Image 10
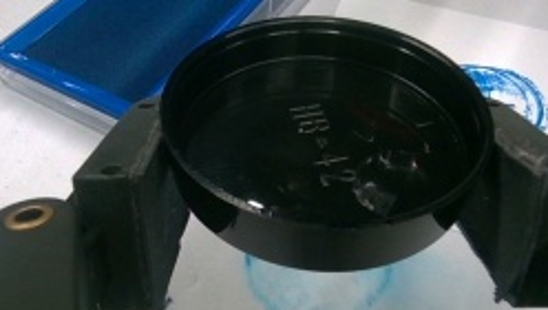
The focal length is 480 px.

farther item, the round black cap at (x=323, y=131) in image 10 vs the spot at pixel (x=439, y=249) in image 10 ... The spot at pixel (x=439, y=249) in image 10.
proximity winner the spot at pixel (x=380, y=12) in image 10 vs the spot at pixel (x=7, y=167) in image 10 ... The spot at pixel (x=7, y=167) in image 10.
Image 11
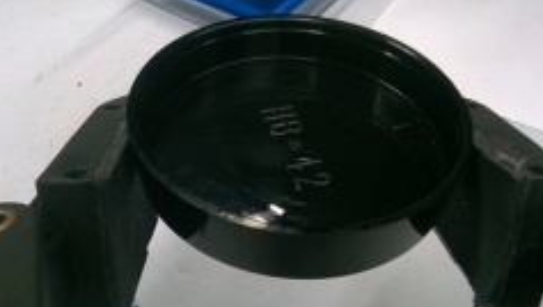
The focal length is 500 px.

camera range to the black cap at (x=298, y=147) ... 11.0 cm.
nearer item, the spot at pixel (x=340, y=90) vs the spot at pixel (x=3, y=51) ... The spot at pixel (x=340, y=90).
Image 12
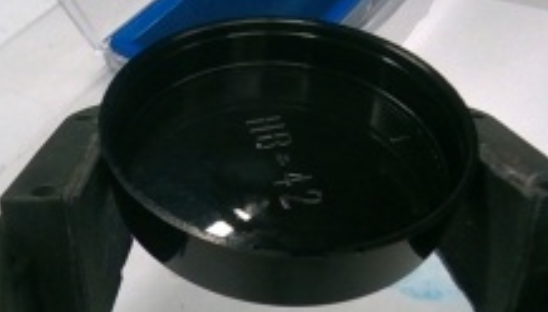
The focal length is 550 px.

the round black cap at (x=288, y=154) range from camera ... 10.8 cm.
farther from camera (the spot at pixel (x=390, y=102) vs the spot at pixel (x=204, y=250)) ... The spot at pixel (x=390, y=102).
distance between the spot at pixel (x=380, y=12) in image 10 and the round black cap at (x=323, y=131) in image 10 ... 13.2 cm.
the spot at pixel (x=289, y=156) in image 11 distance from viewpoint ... 10.8 cm.
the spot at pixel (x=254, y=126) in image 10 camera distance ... 10.5 cm.
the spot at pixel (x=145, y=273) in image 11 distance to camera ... 15.8 cm.
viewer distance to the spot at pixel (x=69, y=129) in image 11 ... 20.1 cm.
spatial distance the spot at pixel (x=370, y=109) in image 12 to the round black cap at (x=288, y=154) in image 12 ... 2.3 cm.
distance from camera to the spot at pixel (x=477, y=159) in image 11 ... 9.0 cm.
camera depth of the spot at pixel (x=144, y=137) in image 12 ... 10.9 cm.
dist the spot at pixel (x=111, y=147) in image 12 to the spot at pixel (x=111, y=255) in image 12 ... 1.9 cm.
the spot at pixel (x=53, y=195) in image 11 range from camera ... 7.5 cm.
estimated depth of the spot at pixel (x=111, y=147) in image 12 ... 9.4 cm.
